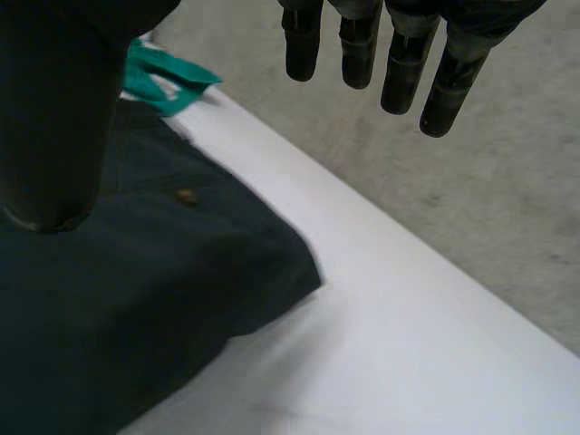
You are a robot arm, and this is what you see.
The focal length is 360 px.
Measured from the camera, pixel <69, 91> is 6.4cm away.
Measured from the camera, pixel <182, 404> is 20.1cm away.
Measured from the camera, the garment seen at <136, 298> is 19.3cm away.
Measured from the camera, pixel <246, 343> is 25.7cm away.
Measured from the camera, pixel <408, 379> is 31.2cm away.
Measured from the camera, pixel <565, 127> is 52.9cm away.
